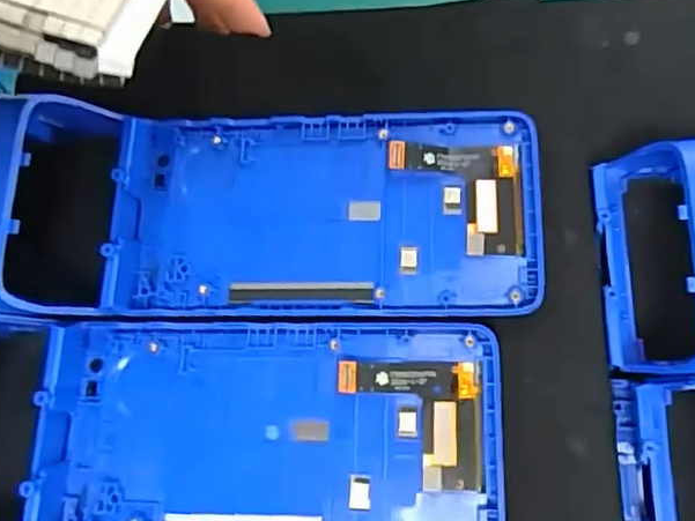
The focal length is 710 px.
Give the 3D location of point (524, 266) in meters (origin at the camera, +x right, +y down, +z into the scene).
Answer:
(0.068, 0.002, 0.268)

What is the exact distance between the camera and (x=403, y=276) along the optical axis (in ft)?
0.901

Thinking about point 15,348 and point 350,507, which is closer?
point 350,507

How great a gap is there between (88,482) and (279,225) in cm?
11.6

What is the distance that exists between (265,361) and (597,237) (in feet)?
0.449

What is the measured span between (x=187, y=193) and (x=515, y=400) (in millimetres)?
153

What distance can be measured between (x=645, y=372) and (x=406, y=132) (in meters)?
0.129

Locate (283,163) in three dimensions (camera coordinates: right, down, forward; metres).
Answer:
(-0.026, -0.041, 0.293)

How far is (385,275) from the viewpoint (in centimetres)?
27.7

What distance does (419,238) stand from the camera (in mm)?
277

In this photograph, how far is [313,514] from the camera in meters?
0.267

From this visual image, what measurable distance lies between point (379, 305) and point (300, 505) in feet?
0.248

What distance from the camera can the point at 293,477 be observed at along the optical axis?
271 mm

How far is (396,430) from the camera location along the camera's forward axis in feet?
0.872

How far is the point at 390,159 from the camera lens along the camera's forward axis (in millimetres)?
276

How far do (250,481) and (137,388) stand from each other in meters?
0.056

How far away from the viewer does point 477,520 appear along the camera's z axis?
0.257 m

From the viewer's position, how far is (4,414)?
0.300 m

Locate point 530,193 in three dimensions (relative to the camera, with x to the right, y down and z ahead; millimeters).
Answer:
(72, -26, 272)
